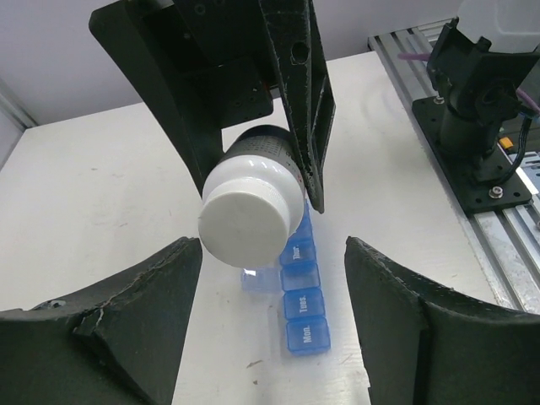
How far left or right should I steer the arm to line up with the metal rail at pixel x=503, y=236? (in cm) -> 24.1 centimetres to the right
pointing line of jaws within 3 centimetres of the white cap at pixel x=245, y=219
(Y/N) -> Y
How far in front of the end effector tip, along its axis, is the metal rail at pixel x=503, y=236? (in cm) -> 11.5 centimetres
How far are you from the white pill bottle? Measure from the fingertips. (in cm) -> 2.8 centimetres
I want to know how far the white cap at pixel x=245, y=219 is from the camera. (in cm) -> 14.0 centimetres
